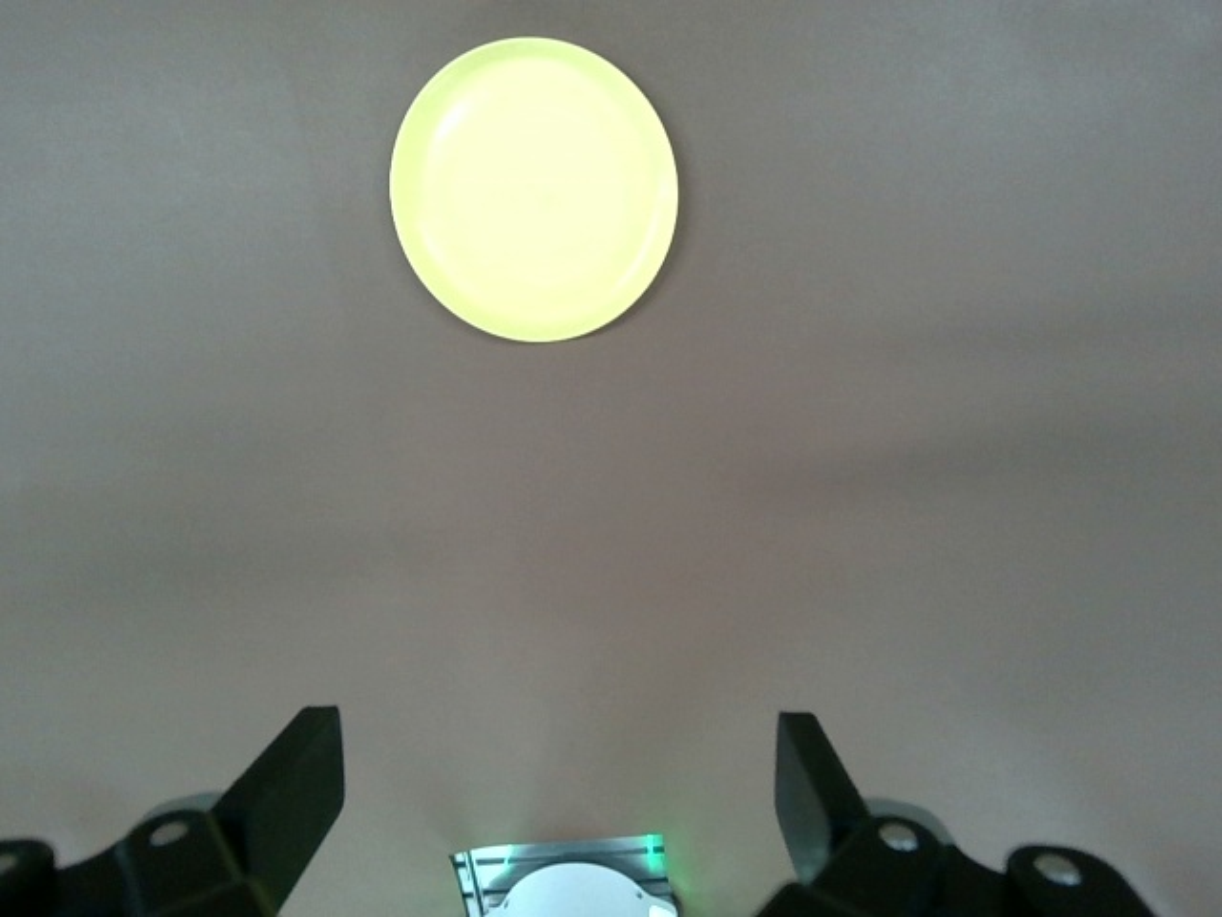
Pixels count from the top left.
Operator: Tell me the width of the yellow plate at pixel (531, 163) in the real world. Answer in a sentence.
Robot: It's about 184 mm across.
